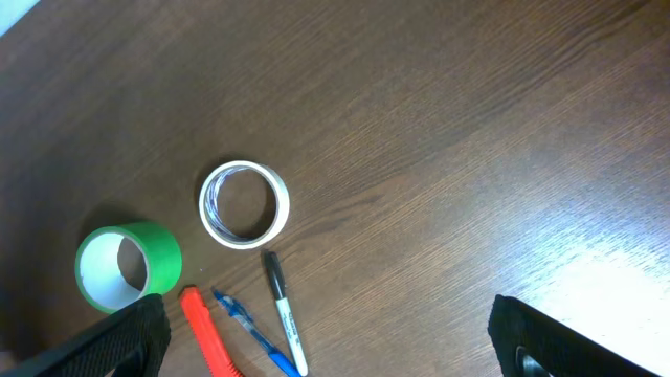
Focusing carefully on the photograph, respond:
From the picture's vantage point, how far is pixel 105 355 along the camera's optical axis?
6.9cm

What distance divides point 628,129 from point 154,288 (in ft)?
1.597

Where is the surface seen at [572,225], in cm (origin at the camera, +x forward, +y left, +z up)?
(32.4, -23.1, -3.7)

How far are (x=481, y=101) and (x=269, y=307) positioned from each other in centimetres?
30.7

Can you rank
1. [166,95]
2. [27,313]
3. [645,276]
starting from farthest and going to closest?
[27,313]
[166,95]
[645,276]

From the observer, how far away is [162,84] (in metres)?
0.385

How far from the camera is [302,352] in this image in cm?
36.0

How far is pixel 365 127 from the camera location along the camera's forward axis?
13.82 inches

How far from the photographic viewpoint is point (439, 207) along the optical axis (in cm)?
34.1

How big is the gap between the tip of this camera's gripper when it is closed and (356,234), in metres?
0.261

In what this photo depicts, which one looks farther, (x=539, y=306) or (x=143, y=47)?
(x=143, y=47)

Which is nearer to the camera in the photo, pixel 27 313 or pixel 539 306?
pixel 539 306

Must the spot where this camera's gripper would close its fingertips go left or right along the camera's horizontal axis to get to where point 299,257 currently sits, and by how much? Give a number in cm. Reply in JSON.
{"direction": "left", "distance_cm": 3.4}

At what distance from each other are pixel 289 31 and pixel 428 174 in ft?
0.690

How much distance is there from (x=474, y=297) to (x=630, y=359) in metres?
0.150

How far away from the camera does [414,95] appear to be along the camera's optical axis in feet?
1.127

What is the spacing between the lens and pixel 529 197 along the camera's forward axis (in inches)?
12.95

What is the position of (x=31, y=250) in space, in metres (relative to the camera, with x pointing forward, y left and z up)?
(0.413, 0.368, -0.078)

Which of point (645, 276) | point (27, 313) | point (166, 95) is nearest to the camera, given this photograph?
point (645, 276)

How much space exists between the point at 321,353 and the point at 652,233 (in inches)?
13.42

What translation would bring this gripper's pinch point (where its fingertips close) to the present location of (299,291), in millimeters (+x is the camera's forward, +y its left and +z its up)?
(269, 34, -77)

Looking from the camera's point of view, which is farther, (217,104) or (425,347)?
(217,104)

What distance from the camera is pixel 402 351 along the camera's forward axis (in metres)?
0.349

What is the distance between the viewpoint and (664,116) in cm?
31.1

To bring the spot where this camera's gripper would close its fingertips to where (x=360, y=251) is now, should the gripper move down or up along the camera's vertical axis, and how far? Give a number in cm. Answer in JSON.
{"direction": "down", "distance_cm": 3.2}

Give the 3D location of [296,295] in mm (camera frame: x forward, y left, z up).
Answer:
(364, 38, -116)

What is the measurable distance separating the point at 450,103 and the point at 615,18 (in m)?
0.166
